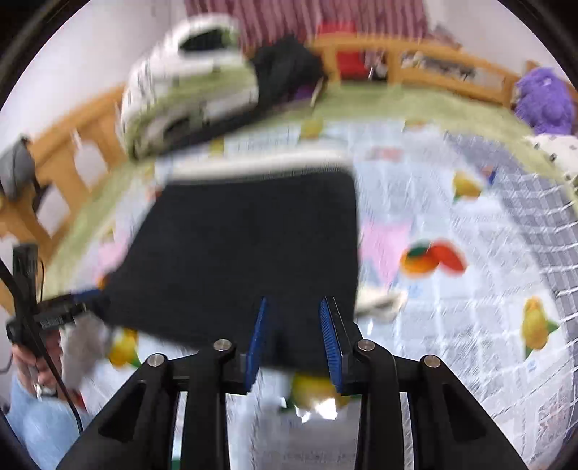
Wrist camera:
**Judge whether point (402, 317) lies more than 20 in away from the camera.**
Nope.

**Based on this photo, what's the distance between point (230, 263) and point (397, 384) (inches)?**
7.7 in.

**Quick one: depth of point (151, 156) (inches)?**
26.8 in.

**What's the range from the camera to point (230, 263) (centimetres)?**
22.2 cm.

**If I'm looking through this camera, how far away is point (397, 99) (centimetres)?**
62.5 cm.

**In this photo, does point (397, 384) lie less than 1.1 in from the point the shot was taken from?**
Nope.

